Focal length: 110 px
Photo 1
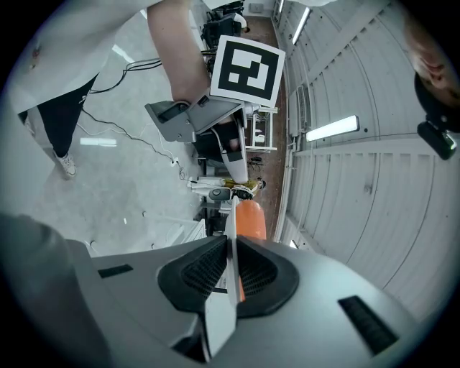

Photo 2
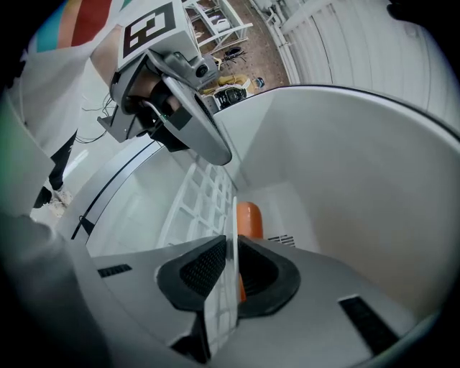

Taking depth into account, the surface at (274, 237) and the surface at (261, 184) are 0.13 metres apart.
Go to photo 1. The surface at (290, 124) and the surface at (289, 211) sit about 2.84 metres from each other.
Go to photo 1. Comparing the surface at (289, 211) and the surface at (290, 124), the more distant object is the surface at (289, 211).
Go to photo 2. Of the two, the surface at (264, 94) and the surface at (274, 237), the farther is the surface at (274, 237).
